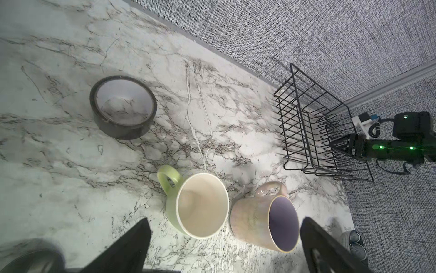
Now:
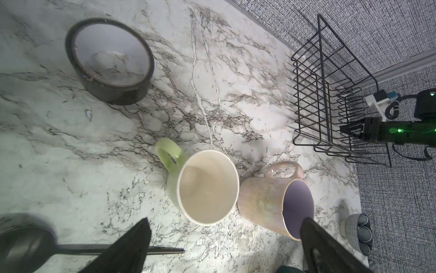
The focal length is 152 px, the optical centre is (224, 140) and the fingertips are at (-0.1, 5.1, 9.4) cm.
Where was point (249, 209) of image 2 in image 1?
[242, 229]
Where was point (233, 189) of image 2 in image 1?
[224, 206]
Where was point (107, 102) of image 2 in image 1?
[116, 137]
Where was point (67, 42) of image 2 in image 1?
[91, 95]
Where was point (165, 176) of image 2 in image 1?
[164, 200]
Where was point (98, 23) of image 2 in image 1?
[115, 79]
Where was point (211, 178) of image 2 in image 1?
[205, 199]
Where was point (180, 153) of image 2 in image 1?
[178, 177]
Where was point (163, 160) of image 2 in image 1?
[163, 185]
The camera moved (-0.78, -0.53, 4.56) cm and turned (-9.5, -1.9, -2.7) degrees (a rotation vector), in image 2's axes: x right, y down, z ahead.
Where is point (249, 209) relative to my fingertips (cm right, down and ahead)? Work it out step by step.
In image 1: (242, 229)
Lens distortion: small, but non-square pixels can throw off triangulation
Depth by eye ≈ 28.2 cm
Right of the camera ≈ 4.7 cm
Down from the camera ≈ 12.0 cm
Offset = (right, down, depth) - fingertips = (4.7, 12.0, 28.2) - (-0.1, 5.1, 9.4) = (4.8, 6.9, 18.8) cm
Is that point where the fingertips would close? no
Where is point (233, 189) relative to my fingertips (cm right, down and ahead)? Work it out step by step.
In image 1: (224, 206)
Lens distortion: small, but non-square pixels can throw off triangulation
Depth by eye ≈ 20.8 cm
Right of the camera ≈ 1.2 cm
Down from the camera ≈ 6.3 cm
Offset = (right, down, depth) - fingertips = (1.2, 6.3, 20.8) - (-0.1, 5.1, 9.4) = (1.3, 1.2, 11.4) cm
Is that point where the fingertips would close? no
